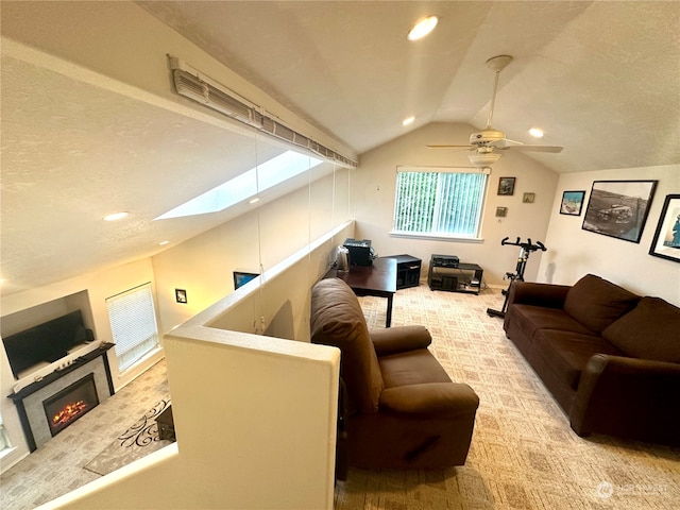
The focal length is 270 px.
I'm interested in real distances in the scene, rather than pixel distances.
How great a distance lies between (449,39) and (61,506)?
303 cm

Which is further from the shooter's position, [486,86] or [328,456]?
[486,86]

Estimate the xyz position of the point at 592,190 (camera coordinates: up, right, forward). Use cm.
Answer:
(83, 326, 349)

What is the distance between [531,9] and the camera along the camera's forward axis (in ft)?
4.63

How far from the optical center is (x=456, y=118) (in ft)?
13.5

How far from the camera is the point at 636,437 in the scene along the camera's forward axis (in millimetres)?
1830

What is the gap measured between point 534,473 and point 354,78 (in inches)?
104

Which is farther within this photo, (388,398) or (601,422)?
(601,422)

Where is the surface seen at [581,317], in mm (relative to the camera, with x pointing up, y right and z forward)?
(-615, 2393, 2670)

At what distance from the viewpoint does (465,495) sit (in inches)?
60.6

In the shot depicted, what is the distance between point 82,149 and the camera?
3.35 feet

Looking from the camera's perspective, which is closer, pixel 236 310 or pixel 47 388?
pixel 236 310

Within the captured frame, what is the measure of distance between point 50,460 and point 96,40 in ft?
15.0

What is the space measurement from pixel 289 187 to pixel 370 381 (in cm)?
327

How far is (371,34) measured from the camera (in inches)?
47.1

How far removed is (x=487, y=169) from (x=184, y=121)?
4.57 metres

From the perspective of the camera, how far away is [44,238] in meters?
1.71

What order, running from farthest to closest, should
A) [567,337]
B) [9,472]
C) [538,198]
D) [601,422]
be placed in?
[538,198] > [9,472] > [567,337] > [601,422]

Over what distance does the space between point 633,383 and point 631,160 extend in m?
2.37

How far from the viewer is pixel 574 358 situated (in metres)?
2.07

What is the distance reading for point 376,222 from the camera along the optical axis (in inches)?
196

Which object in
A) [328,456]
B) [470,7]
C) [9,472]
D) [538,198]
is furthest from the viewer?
[538,198]

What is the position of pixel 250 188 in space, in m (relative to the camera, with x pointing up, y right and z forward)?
(0.82, -1.11, 3.33)
